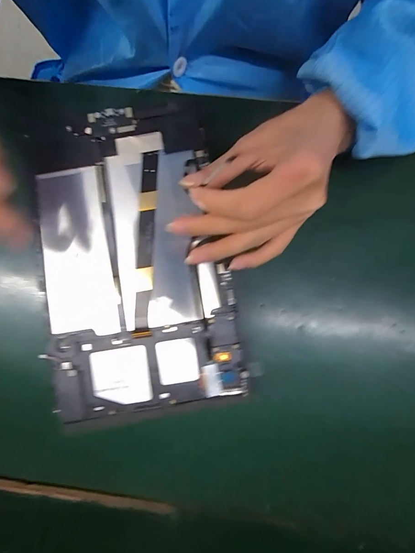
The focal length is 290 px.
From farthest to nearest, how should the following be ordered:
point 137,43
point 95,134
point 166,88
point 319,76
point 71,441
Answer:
point 166,88 > point 137,43 > point 71,441 > point 95,134 > point 319,76

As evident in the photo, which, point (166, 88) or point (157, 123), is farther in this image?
point (166, 88)

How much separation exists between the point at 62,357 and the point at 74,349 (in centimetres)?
1.0

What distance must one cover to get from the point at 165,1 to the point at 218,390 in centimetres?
33.0

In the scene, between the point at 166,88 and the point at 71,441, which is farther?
the point at 166,88

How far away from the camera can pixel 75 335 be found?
0.714 feet

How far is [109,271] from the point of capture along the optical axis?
28.9 cm

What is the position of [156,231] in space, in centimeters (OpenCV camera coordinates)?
(-4.2, -3.6, 22.9)

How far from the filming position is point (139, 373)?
221mm

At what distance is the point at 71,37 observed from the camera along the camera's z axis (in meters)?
0.372

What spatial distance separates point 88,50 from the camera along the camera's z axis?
1.160 feet

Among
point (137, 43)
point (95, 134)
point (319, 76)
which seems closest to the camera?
point (319, 76)

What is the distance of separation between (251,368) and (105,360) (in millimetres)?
111

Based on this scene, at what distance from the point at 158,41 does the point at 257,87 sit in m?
0.141

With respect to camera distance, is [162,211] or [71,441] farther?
[71,441]

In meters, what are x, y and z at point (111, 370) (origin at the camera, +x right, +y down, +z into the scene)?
(-0.075, 0.072, 0.220)

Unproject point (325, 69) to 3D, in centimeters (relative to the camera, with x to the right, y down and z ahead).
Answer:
(7.7, -13.8, 19.8)

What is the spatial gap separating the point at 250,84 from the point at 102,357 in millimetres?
363

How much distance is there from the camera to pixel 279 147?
0.610 feet

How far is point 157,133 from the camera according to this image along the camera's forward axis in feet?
0.763

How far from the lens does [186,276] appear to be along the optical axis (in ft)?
0.751

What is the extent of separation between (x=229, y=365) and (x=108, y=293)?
0.456ft

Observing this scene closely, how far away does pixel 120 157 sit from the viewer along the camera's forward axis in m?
0.230
